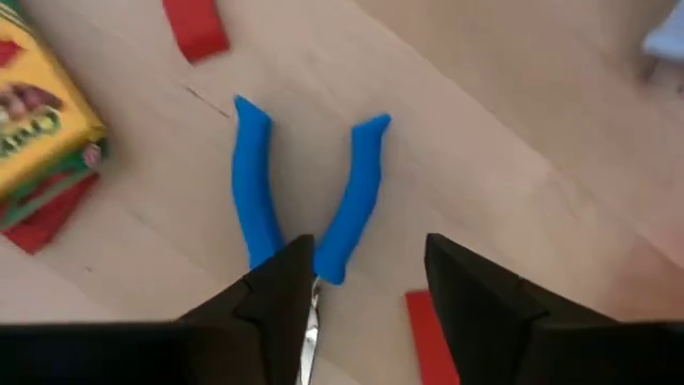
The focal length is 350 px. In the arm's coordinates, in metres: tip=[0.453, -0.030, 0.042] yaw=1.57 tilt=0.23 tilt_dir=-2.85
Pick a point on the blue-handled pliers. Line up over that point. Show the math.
Blue-handled pliers: at (262, 233)
Going straight down, the gripper lands at: (371, 221)
Error right in the picture ≈ -0.045 m
Error up in the picture ≈ -0.006 m
Picture right, in the arm's axes = (cos(yaw), sin(yaw)) = (cos(1.57), sin(1.57)) = (0.001, 1.000)
Picture up, in the arm's axes = (-sin(yaw), cos(yaw)) = (-1.000, 0.001)
Move = error right * picture right + error up * picture up = -0.045 * (0.001, 1.000) + (-0.006) * (-1.000, 0.001) = (0.006, -0.045) m
Target = tip + move = (0.453, -0.030) + (0.006, -0.045) = (0.459, -0.075) m
Length of the move = sqrt(0.006^2 + (-0.045)^2) = 0.045 m
Already lined up (within 0.02 m)? 0.045 >= 0.02, so no
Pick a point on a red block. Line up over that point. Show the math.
Red block: at (193, 16)
Going straight down, the gripper lands at: (371, 221)
Error right in the picture ≈ -0.075 m
Error up in the picture ≈ 0.085 m
Picture right, in the arm's axes = (cos(yaw), sin(yaw)) = (cos(1.57), sin(1.57)) = (0.001, 1.000)
Picture up, in the arm's axes = (-sin(yaw), cos(yaw)) = (-1.000, 0.001)
Move = error right * picture right + error up * picture up = -0.075 * (0.001, 1.000) + 0.085 * (-1.000, 0.001) = (-0.085, -0.075) m
Target = tip + move = (0.453, -0.030) + (-0.085, -0.075) = (0.368, -0.105) m
Length of the move = sqrt((-0.085)^2 + (-0.075)^2) = 0.113 m
Already lined up (within 0.02 m)? 0.113 >= 0.02, so no
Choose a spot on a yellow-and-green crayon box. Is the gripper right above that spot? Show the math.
Yellow-and-green crayon box: at (53, 138)
Going straight down, the gripper lands at: (371, 221)
Error right in the picture ≈ -0.132 m
Error up in the picture ≈ 0.034 m
Picture right, in the arm's axes = (cos(yaw), sin(yaw)) = (cos(1.57), sin(1.57)) = (0.001, 1.000)
Picture up, in the arm's axes = (-sin(yaw), cos(yaw)) = (-1.000, 0.001)
Move = error right * picture right + error up * picture up = -0.132 * (0.001, 1.000) + 0.034 * (-1.000, 0.001) = (-0.034, -0.132) m
Target = tip + move = (0.453, -0.030) + (-0.034, -0.132) = (0.419, -0.162) m
Length of the move = sqrt((-0.034)^2 + (-0.132)^2) = 0.136 m
Lined up (within 0.02 m)? 0.136 >= 0.02, so no
